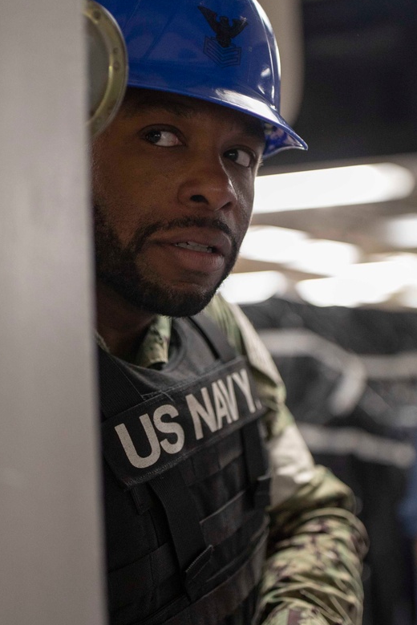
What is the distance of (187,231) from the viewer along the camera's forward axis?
1.73ft

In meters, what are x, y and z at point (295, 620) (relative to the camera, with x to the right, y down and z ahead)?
(0.06, 0.21, 0.62)

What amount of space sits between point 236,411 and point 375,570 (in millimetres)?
1331

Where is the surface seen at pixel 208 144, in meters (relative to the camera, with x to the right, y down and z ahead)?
(0.00, -0.10, 0.54)

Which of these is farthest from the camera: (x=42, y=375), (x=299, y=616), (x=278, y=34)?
(x=278, y=34)

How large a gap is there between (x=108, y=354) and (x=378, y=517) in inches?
57.9

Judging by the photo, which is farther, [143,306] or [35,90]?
[143,306]

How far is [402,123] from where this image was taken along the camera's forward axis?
2552mm

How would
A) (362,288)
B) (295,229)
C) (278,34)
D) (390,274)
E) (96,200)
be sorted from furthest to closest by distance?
1. (362,288)
2. (390,274)
3. (295,229)
4. (278,34)
5. (96,200)

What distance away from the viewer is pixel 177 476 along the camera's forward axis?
0.57 meters

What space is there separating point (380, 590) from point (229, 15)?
1.53m

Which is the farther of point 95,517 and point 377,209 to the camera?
point 377,209

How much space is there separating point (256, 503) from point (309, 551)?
0.08m

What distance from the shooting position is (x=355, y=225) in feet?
16.1

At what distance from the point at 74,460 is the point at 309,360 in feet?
4.72

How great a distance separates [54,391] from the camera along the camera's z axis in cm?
37

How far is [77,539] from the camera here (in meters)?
0.38

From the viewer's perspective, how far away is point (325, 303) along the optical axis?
2091 mm

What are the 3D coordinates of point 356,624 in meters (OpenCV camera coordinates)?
(0.11, 0.24, 0.69)

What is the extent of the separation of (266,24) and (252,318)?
1136 mm

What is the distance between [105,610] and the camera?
1.34 feet

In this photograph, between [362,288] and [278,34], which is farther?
[362,288]

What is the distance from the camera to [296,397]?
170 centimetres
